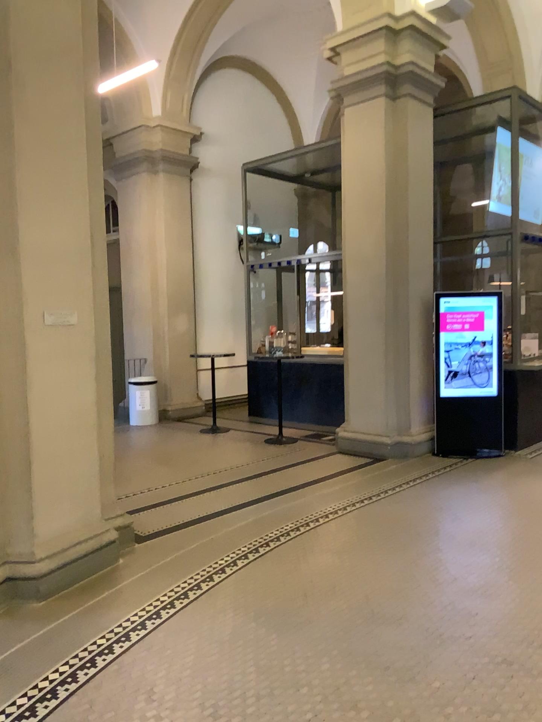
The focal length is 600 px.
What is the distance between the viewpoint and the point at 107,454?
3.89 metres

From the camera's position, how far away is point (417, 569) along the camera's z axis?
11.9ft

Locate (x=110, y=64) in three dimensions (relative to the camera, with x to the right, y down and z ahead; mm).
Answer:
(-1084, -1957, 4074)

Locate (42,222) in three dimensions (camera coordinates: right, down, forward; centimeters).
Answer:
(-132, -75, 348)

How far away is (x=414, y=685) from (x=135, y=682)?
46.2 inches

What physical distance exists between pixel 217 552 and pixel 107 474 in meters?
0.89

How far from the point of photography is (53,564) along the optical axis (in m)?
3.43

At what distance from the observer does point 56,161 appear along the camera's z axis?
11.7 ft

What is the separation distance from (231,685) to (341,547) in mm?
1636

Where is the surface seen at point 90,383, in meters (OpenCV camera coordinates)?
(-1.11, 0.19, 3.72)

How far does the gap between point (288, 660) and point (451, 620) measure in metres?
0.89

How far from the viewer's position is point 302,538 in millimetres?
4188

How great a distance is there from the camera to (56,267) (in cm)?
356

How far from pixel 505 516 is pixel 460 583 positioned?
4.40 feet

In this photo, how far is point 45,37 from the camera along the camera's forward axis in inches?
136

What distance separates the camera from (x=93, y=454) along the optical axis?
3777 mm

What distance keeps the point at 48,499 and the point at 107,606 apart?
722 millimetres

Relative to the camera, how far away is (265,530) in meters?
4.38
